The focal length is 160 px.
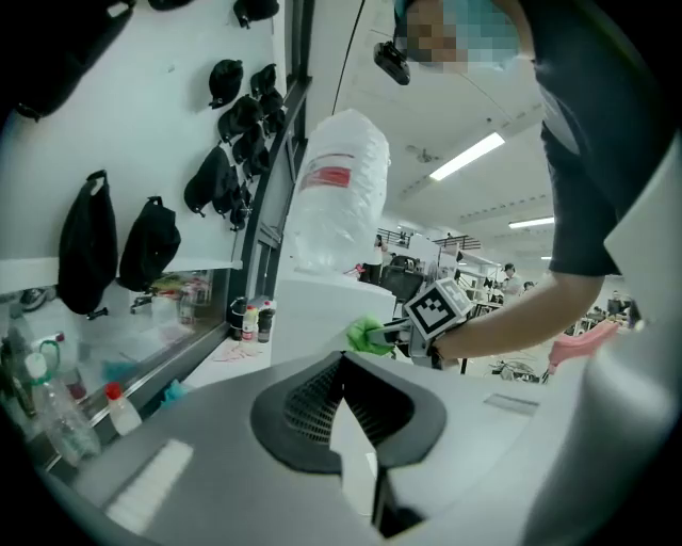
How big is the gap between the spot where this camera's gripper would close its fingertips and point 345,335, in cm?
24.9

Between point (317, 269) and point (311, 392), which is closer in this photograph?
point (311, 392)

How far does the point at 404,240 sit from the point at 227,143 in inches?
181.75

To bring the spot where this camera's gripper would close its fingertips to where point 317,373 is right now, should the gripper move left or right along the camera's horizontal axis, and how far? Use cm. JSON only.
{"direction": "left", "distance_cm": 2.1}

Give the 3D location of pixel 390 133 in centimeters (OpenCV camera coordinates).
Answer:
(69.1, -193.7, 177.6)

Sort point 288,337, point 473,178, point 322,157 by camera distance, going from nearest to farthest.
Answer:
point 288,337 < point 322,157 < point 473,178

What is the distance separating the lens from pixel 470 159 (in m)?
1.433

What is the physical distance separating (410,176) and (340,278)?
3.197 meters

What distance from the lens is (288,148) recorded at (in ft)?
3.817

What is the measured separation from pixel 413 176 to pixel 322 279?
3.256 m

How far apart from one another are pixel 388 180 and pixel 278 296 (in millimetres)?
3481

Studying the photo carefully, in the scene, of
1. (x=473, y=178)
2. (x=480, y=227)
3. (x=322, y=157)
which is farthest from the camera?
(x=480, y=227)

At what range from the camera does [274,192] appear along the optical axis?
1.261 m

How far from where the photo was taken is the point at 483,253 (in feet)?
12.685

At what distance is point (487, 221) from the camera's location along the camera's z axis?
9.712 ft

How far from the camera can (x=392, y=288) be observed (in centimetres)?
157.9

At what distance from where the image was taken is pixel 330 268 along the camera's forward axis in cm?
38.3

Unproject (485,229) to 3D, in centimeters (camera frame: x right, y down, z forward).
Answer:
(391.4, -115.8, 341.3)

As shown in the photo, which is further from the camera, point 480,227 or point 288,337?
point 480,227

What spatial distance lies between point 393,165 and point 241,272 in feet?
9.574

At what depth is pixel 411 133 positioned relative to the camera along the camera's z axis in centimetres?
167.3

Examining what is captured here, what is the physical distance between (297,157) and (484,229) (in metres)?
4.751

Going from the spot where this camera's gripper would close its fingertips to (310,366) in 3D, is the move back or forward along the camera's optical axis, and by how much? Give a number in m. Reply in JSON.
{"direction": "back", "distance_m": 0.026}

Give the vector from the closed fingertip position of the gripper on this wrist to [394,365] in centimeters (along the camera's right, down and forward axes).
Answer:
(2.5, 0.4, -2.1)

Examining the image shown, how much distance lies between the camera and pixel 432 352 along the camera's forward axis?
226 mm

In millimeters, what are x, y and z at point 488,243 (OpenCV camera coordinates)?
(4498, -879, 3840)

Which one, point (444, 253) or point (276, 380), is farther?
point (444, 253)
